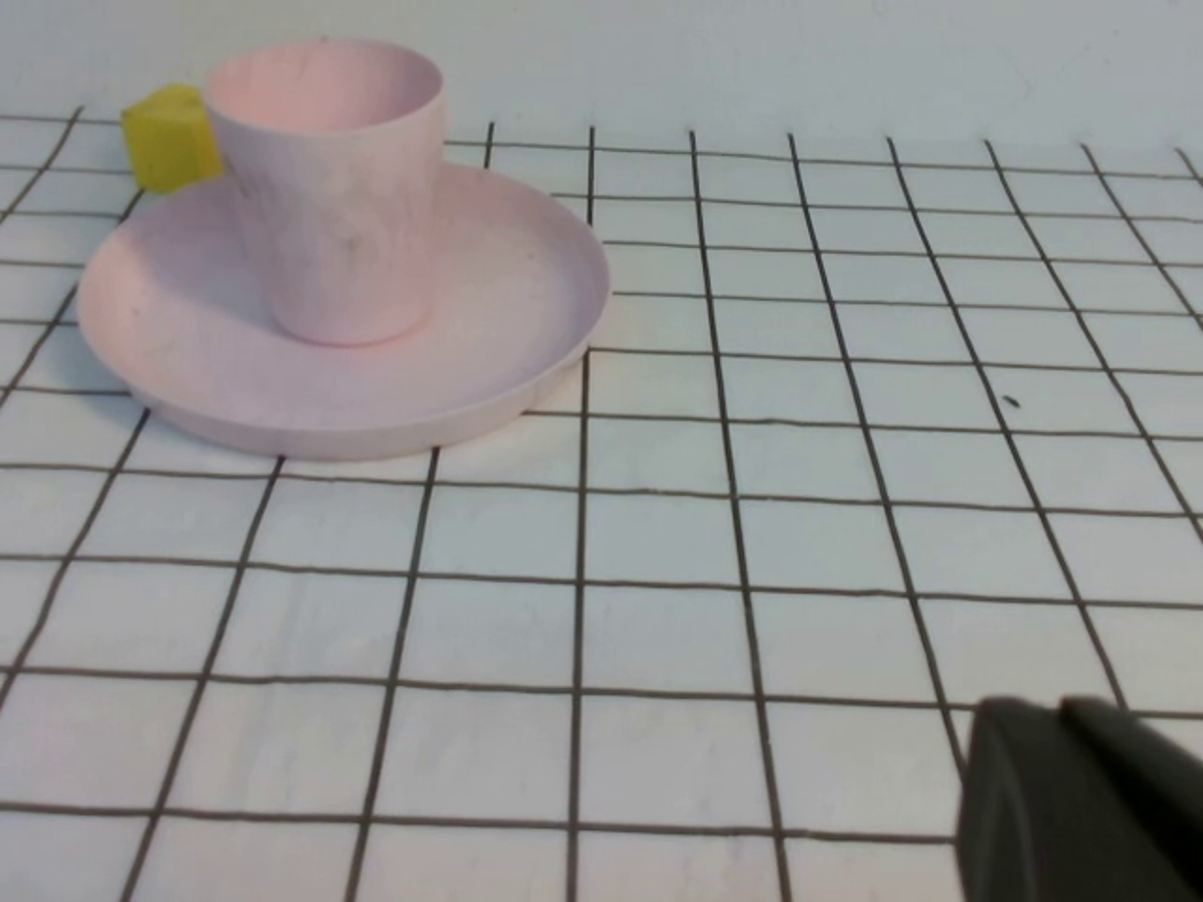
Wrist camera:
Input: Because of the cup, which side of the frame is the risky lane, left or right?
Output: Left.
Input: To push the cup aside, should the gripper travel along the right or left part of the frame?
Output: Left.
